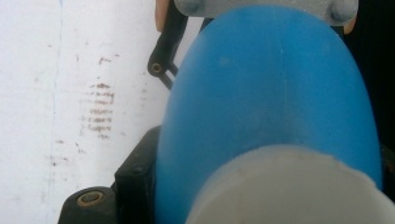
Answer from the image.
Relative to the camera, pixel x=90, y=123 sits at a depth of 39.2 cm.
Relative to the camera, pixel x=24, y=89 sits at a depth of 40.0 cm.
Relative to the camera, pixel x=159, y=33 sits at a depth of 37.8 cm.
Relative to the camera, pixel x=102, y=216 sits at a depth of 7.5 cm.
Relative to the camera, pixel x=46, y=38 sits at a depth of 39.3 cm.
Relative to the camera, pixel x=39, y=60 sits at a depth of 39.5 cm.
